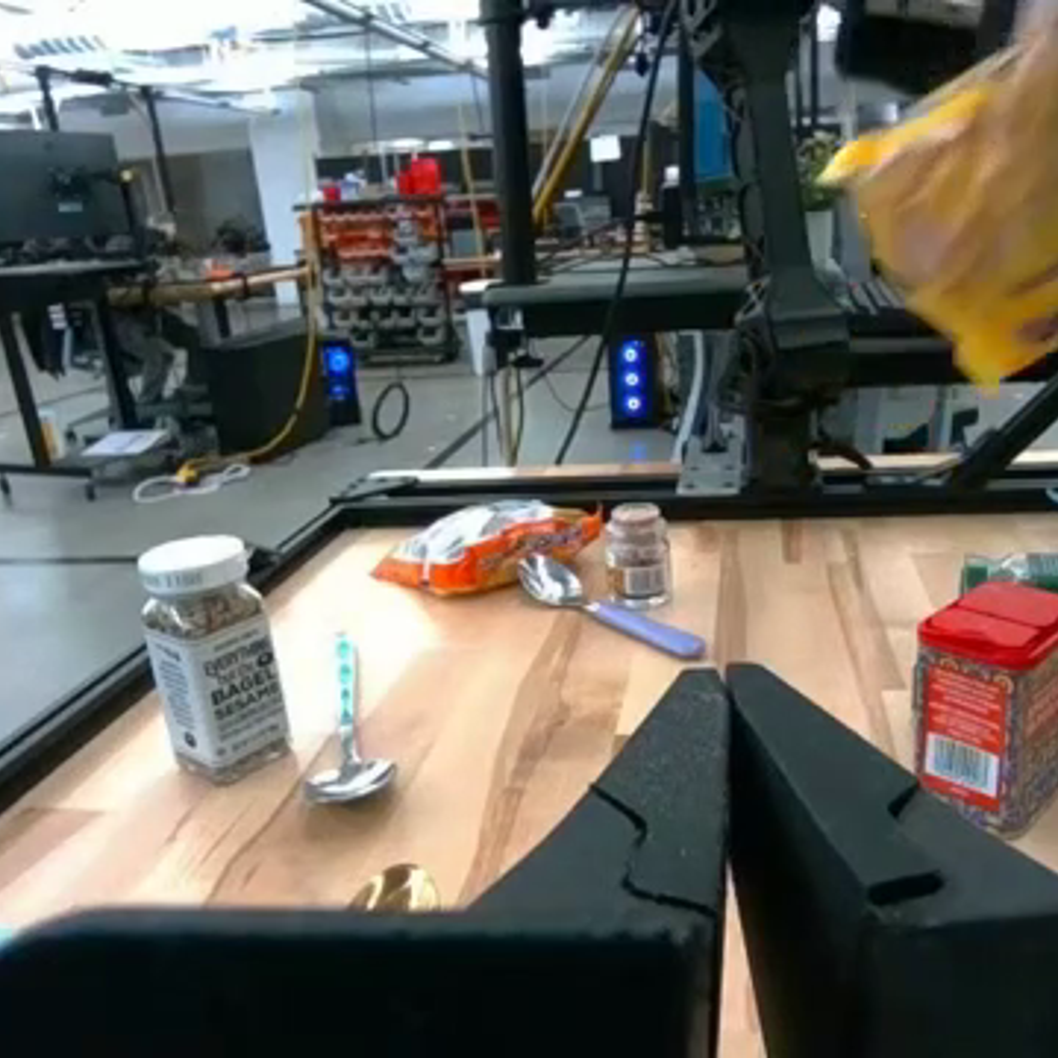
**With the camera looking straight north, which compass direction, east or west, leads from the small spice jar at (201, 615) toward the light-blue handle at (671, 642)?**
east

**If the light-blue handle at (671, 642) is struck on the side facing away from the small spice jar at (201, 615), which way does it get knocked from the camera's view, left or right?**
left

